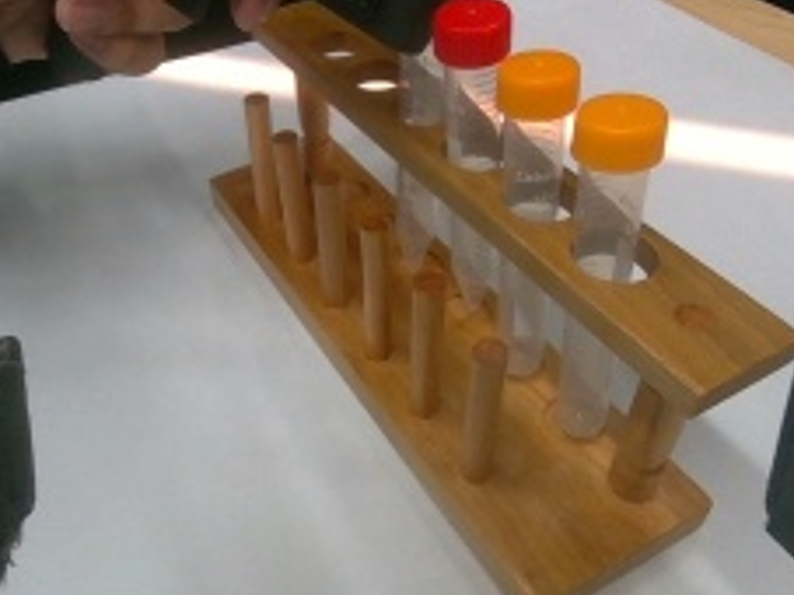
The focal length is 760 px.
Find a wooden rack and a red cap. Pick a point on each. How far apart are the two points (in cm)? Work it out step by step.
Wooden rack: at (564, 509), depth ≈ 22.8 cm
Red cap: at (473, 19), depth ≈ 19.9 cm
Offset across the image ≈ 13.9 cm
Depth offset = 22.8 − 19.9 = 2.9 cm
Total distance = √(offset across the image² + depth offset²) = √(13.9² + 2.9²) = 14.2 cm
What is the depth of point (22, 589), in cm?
23.6
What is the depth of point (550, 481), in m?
0.235
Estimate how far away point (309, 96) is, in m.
0.336
